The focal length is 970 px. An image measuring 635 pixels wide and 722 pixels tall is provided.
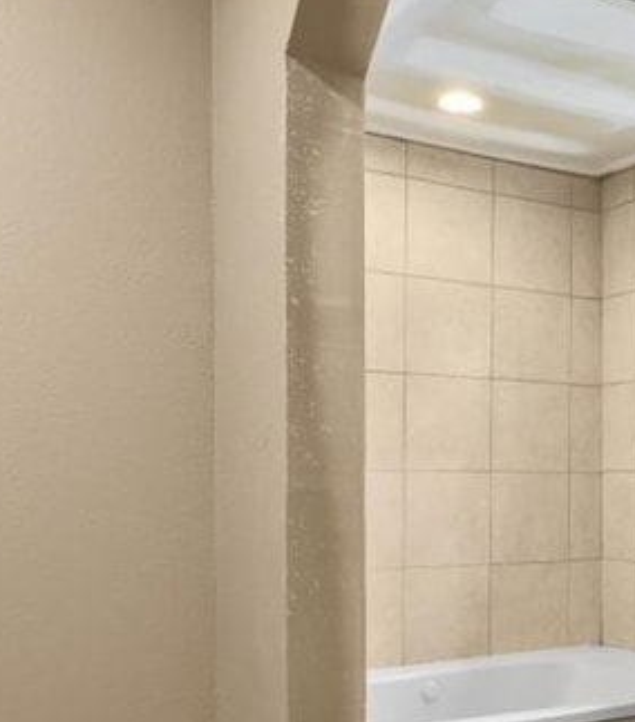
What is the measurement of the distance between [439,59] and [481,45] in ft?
0.48

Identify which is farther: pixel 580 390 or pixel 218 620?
pixel 580 390

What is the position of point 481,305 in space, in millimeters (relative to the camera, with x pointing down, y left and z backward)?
(-194, -582, -3421)

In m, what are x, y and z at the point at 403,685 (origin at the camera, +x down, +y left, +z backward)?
(1.05, -0.27, -3.05)

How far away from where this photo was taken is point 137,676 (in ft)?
5.37

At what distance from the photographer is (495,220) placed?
137 inches

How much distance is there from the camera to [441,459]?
10.8ft

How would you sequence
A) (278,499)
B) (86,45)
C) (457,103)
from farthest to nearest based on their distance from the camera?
(457,103) > (86,45) > (278,499)

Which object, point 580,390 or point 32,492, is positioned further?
point 580,390

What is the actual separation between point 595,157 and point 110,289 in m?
2.31

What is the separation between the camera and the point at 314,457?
1.44 metres

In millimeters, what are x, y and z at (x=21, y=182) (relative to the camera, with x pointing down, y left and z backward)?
(-273, 454, -1658)

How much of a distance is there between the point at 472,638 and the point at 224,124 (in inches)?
85.6

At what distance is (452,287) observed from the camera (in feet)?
11.1

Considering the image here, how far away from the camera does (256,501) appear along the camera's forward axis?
1.53 metres

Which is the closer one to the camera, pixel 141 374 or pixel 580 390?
pixel 141 374

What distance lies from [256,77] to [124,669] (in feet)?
3.19

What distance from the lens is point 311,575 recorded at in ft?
4.68

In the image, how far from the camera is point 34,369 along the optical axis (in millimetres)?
1635

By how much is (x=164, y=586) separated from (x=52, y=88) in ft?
2.71

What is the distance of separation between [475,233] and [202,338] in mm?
1899

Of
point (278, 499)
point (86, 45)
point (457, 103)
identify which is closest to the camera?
point (278, 499)

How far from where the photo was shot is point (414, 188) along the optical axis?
3362mm
